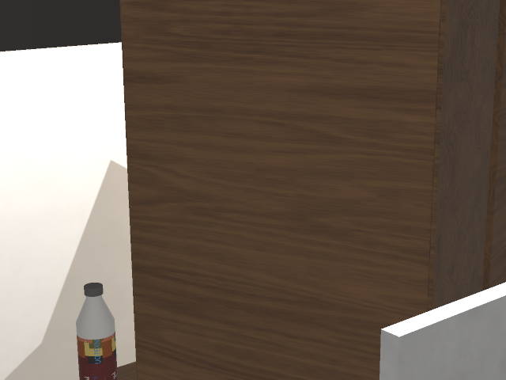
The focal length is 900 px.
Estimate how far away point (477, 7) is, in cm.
104.7
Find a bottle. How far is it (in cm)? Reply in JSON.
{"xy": [96, 337], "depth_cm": 142.4}
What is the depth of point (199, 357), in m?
1.203
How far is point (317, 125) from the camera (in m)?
1.040
